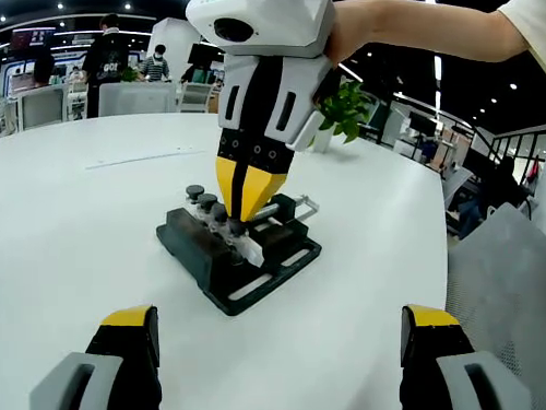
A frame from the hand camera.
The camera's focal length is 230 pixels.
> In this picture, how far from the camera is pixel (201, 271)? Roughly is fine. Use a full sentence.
The range from the camera to pixel (201, 271) is 18 centimetres.
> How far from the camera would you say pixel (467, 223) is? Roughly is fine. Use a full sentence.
The depth of pixel (467, 223) is 194 centimetres.
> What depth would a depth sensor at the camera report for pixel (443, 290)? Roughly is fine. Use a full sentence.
Relative to the camera, pixel (443, 290) sits at a depth of 25 centimetres.
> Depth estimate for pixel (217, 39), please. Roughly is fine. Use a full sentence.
From the lens, pixel (217, 39) is about 11 centimetres away.
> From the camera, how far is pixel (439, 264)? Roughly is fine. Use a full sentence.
From where the picture was taken, pixel (439, 264) is about 31 centimetres away.
